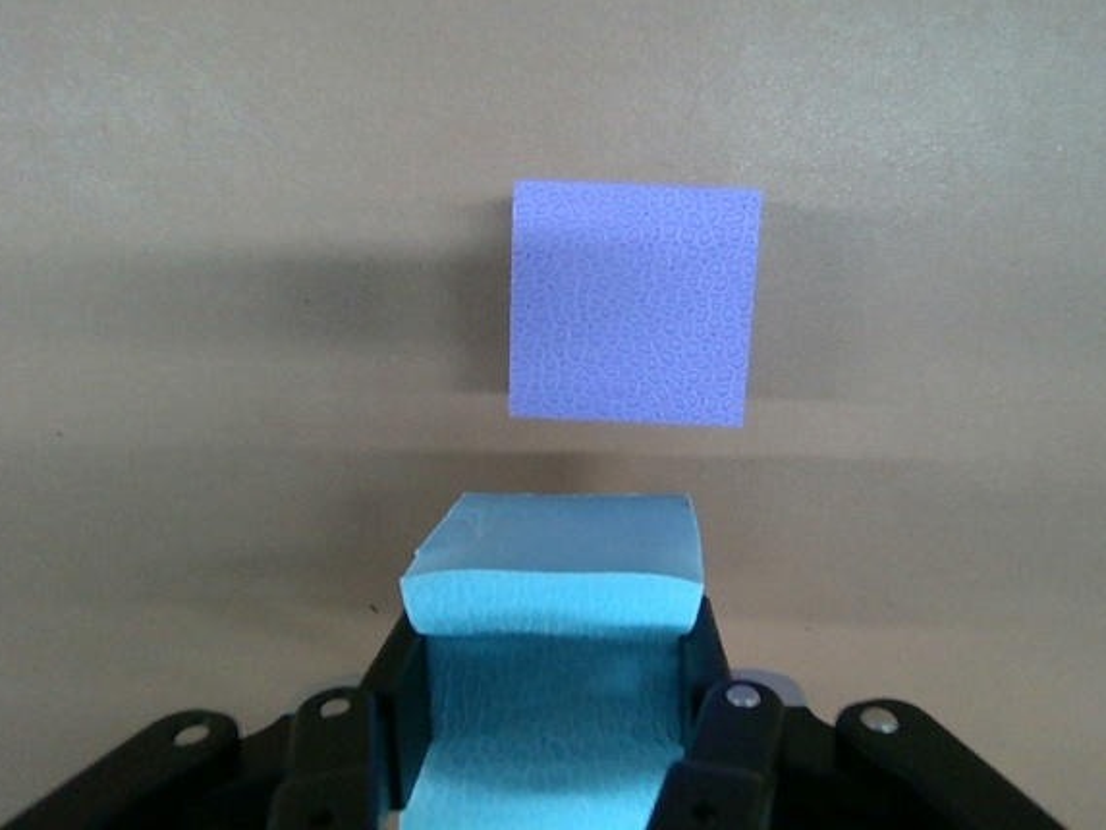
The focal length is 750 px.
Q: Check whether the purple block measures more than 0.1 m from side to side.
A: No.
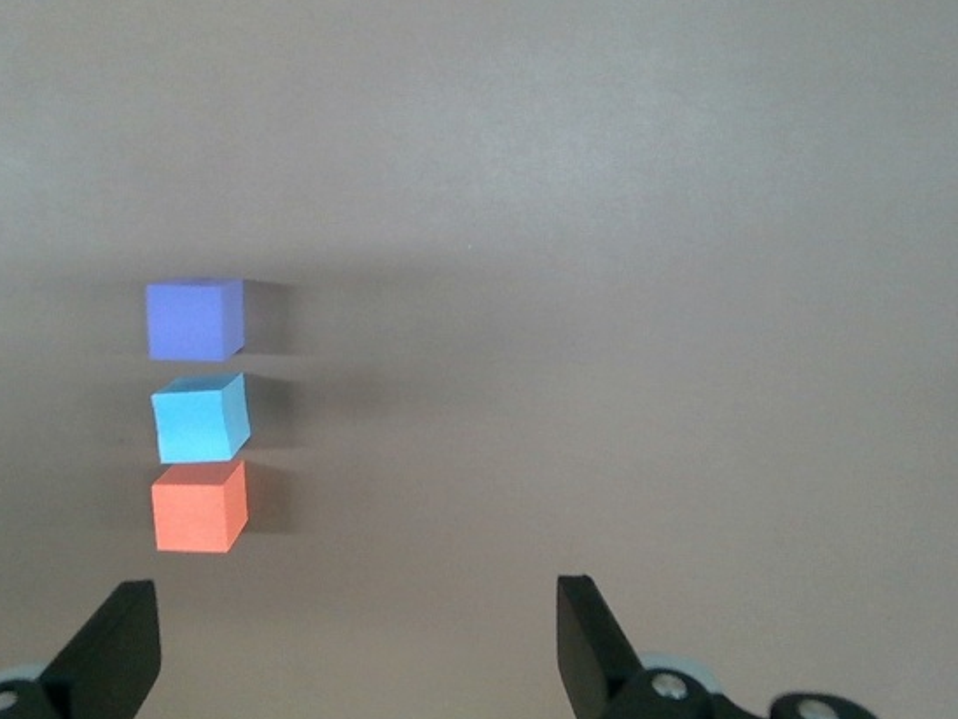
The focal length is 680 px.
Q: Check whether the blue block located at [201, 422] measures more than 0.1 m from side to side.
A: No.
